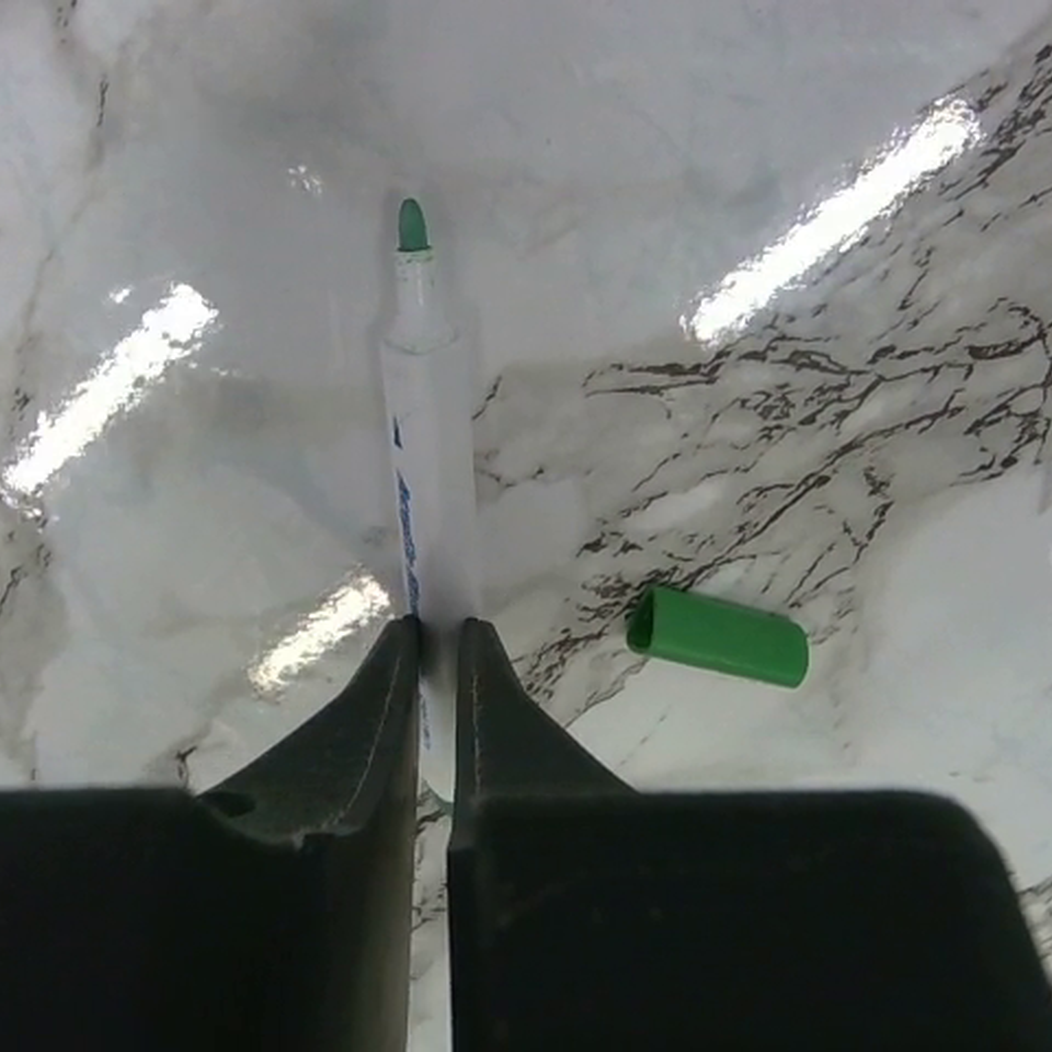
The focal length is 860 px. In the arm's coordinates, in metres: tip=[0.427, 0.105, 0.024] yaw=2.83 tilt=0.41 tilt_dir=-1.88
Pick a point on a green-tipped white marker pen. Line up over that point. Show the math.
Green-tipped white marker pen: at (426, 378)
Where the gripper would land: (445, 618)
Gap right in the image ≈ -0.001 m
Gap up in the image ≈ 0.047 m
Image right, in the arm's axes = (cos(yaw), sin(yaw)) = (cos(2.83), sin(2.83)) = (-0.952, 0.307)
Image up, in the arm's axes = (-sin(yaw), cos(yaw)) = (-0.307, -0.952)
Move = gap right × image right + gap up × image up = -0.001 × (-0.952, 0.307) + 0.047 × (-0.307, -0.952) = (-0.013, -0.045) m
Goal = tip + move = (0.427, 0.105) + (-0.013, -0.045) = (0.414, 0.060) m
Length of the move = √((-0.013)² + (-0.045)²) = 0.047 m
Lined up already (within 0.02 m)? 0.047 ≥ 0.02, so no
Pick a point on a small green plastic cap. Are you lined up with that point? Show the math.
Small green plastic cap: at (676, 625)
Where the gripper would land: (445, 618)
Gap right in the image ≈ 0.040 m
Gap up in the image ≈ 0.003 m
Image right, in the arm's axes = (cos(yaw), sin(yaw)) = (cos(2.83), sin(2.83)) = (-0.952, 0.307)
Image up, in the arm's axes = (-sin(yaw), cos(yaw)) = (-0.307, -0.952)
Move = gap right × image right + gap up × image up = 0.040 × (-0.952, 0.307) + 0.003 × (-0.307, -0.952) = (-0.039, 0.009) m
Goal = tip + move = (0.427, 0.105) + (-0.039, 0.009) = (0.388, 0.114) m
Length of the move = √((-0.039)² + 0.009²) = 0.040 m
Lined up (within 0.02 m)? 0.040 ≥ 0.02, so no
